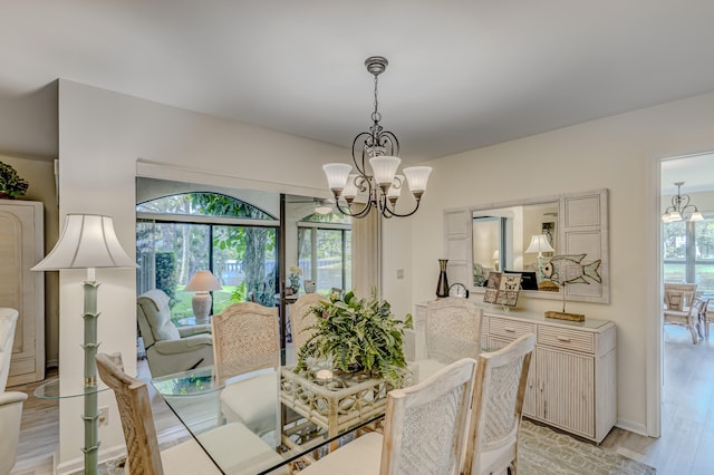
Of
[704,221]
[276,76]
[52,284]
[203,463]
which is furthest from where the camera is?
[704,221]

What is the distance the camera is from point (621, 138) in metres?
2.88

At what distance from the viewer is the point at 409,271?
449 cm

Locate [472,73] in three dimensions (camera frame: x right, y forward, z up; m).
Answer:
(0.74, 2.22, 1.05)

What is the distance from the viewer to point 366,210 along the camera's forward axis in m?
2.22

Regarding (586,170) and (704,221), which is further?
(704,221)

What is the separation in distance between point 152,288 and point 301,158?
2.16 metres

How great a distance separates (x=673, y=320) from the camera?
18.0ft

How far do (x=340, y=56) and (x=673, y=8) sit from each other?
161cm

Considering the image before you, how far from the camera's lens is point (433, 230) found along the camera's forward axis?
4.29m

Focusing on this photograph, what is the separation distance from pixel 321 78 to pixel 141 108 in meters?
1.45

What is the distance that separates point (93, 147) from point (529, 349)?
3004 mm

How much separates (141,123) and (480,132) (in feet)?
9.48

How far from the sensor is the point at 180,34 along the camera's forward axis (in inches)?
71.6

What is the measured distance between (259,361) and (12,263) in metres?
3.61

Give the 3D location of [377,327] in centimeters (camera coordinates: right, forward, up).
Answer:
(11, 188, -48)

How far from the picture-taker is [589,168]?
3.05 meters

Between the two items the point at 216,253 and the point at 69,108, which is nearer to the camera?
the point at 69,108

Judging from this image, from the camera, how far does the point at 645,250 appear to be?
2746 millimetres

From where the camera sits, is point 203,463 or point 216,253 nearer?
point 203,463

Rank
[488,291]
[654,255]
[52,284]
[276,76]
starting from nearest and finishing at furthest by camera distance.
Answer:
[276,76] < [654,255] < [488,291] < [52,284]

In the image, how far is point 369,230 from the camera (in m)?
4.19

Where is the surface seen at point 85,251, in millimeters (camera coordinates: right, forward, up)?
(-1557, 1993, -80)
